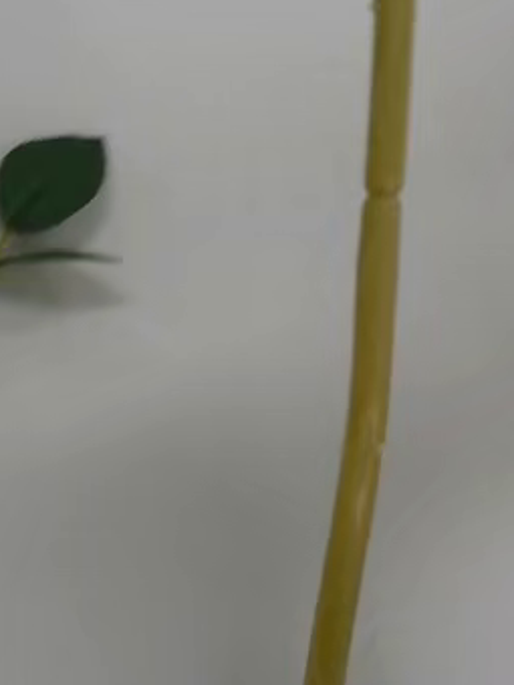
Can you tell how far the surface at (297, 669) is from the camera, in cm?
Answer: That's 37.0 centimetres.
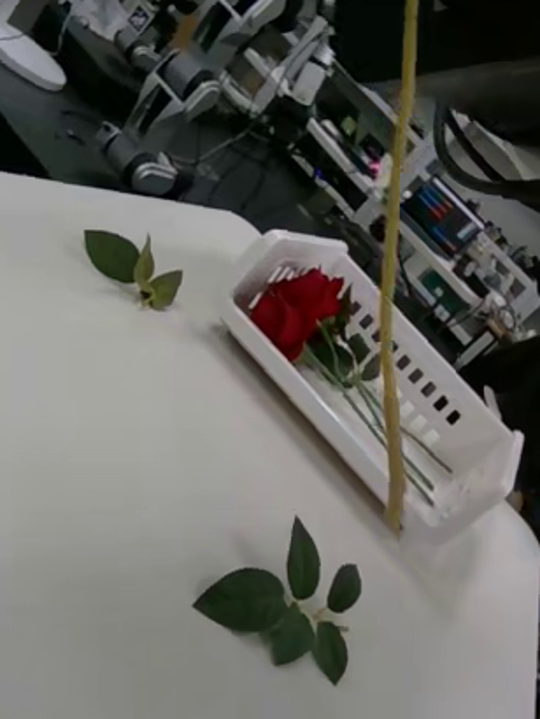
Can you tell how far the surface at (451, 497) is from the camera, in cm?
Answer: That's 82.8 centimetres.
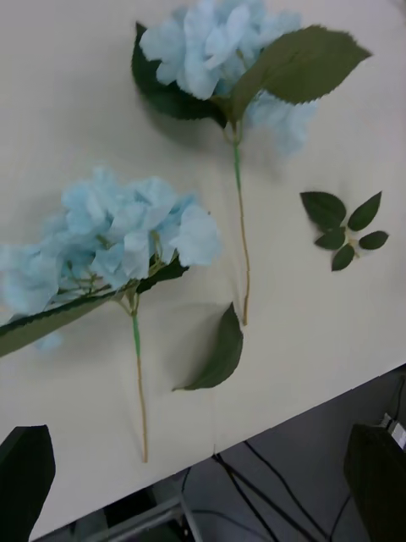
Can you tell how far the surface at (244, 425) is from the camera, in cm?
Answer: That's 41.3 centimetres.
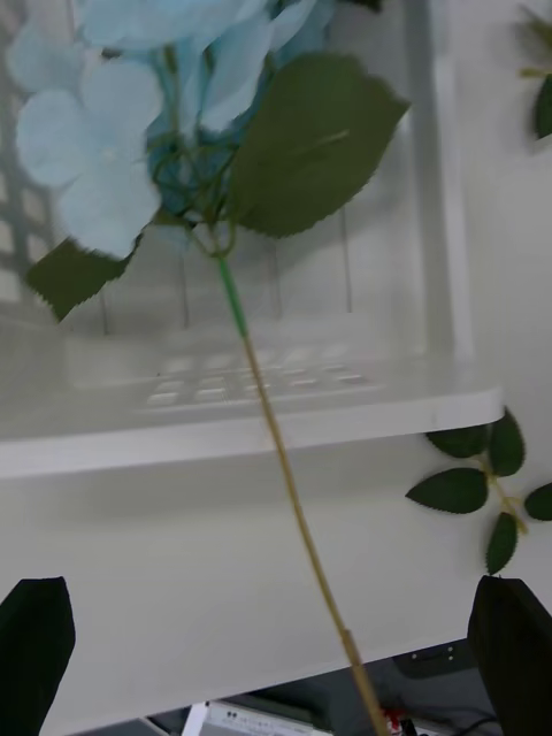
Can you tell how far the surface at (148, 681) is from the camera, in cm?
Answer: That's 31.3 centimetres.
